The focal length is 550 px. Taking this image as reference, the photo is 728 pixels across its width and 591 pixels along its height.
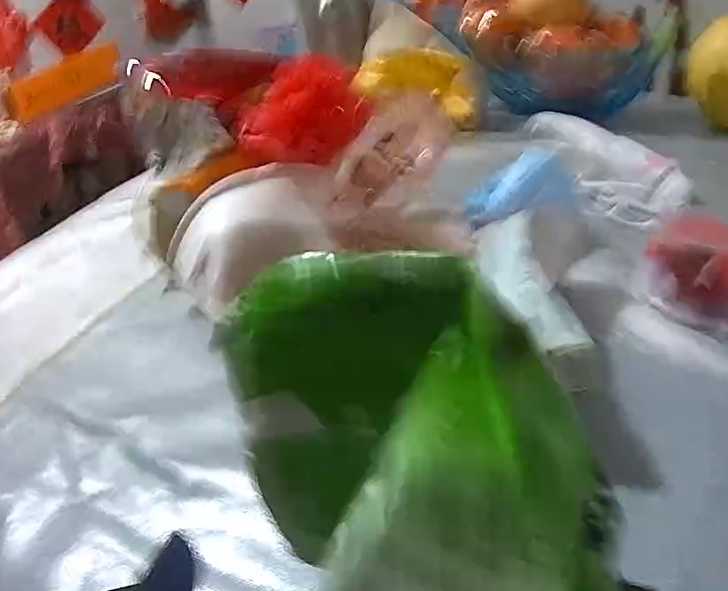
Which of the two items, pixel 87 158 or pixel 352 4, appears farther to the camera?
pixel 87 158

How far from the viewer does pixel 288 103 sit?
214 millimetres

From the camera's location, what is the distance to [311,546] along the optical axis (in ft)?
0.367

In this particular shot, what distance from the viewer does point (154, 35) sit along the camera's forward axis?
9.234 feet

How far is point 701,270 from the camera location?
187 mm

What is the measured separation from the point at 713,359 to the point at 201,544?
0.184 metres

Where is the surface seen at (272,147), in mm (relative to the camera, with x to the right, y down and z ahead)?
(-37, -60, 212)

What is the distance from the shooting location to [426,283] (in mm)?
90

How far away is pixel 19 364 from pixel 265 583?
8.33 inches

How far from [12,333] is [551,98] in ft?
1.679

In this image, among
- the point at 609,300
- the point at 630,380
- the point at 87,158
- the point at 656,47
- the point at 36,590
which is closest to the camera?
the point at 36,590

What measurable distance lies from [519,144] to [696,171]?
0.483 feet

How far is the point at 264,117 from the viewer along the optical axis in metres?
0.213

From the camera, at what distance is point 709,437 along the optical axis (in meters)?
0.140

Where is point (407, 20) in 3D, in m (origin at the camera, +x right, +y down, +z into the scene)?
(0.041, -0.279, 0.499)

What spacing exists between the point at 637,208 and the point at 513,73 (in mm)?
280

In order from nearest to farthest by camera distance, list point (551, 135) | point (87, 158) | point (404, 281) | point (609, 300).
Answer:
point (404, 281)
point (609, 300)
point (551, 135)
point (87, 158)

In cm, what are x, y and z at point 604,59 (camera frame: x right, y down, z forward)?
(22.6, -23.9, 45.9)

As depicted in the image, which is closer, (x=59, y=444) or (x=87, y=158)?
(x=59, y=444)

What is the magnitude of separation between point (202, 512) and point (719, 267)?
0.693 ft

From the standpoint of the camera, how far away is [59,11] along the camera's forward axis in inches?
89.27

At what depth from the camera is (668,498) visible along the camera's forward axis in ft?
0.409

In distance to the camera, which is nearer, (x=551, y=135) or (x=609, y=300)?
(x=609, y=300)
